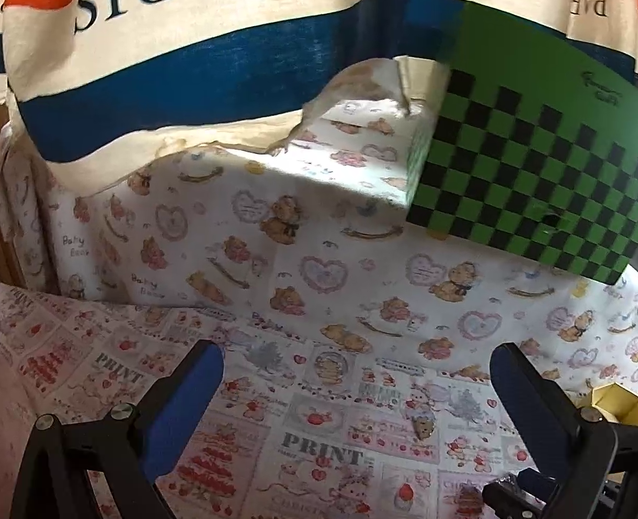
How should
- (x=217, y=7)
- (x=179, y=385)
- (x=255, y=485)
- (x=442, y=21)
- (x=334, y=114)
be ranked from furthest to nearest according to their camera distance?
(x=334, y=114)
(x=442, y=21)
(x=255, y=485)
(x=217, y=7)
(x=179, y=385)

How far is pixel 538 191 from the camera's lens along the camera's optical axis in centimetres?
14.8

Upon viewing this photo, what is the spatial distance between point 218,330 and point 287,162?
0.154 m

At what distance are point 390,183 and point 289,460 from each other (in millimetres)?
204

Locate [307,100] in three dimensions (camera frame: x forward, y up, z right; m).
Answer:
(0.200, 0.107, -0.010)

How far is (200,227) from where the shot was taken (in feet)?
0.797

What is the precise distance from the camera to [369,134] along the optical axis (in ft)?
0.937

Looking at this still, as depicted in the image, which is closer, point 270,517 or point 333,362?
point 270,517

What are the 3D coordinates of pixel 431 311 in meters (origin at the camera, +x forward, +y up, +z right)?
(0.235, -0.041, 0.086)

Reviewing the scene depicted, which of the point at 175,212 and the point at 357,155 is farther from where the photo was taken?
the point at 357,155

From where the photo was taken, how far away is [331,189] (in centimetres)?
20.8

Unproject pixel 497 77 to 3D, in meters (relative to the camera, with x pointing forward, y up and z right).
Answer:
(0.123, 0.091, 0.087)

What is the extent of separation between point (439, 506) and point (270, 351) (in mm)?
180

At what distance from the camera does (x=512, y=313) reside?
0.719 feet

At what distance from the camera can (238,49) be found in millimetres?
162

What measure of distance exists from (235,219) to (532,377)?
0.211 meters

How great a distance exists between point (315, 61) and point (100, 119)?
0.489 ft

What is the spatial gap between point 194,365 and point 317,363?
0.176m

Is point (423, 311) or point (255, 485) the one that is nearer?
point (255, 485)

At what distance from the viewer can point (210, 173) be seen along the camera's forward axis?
22.0 centimetres

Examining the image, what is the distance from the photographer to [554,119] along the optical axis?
123mm

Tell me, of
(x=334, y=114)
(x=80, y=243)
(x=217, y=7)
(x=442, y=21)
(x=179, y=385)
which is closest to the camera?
(x=179, y=385)

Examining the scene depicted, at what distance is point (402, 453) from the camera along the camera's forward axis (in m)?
0.193
